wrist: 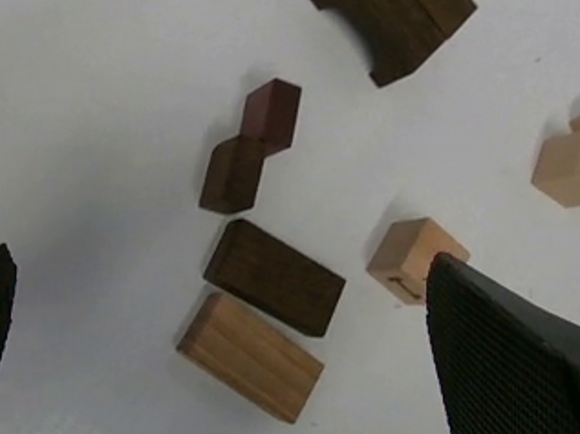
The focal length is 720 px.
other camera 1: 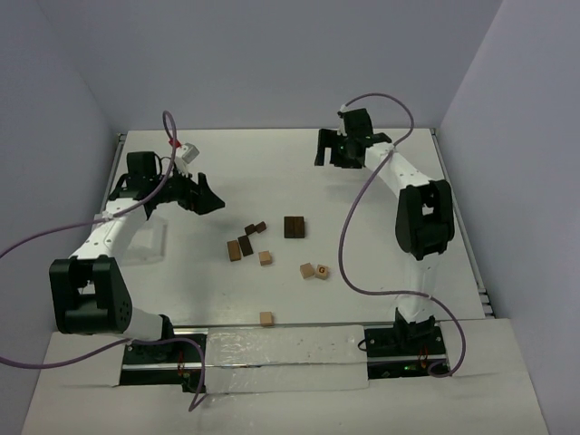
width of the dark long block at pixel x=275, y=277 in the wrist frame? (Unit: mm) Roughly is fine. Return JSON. {"answer_mm": 31}
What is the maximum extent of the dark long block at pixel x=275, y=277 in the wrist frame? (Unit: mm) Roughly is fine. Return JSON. {"answer_mm": 61}
